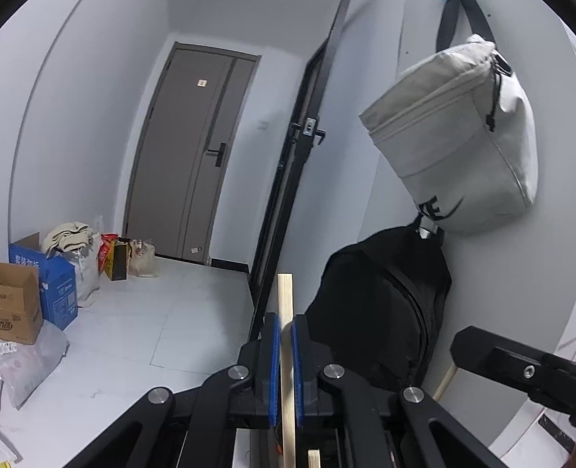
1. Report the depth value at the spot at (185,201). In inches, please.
around 84.9 inches
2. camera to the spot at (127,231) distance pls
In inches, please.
around 81.4 inches
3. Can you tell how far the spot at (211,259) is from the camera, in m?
around 2.313 metres
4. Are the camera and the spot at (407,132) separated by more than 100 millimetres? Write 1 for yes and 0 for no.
1
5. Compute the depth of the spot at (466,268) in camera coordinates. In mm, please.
around 311 millimetres
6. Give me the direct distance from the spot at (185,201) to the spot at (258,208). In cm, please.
around 67.2 centimetres
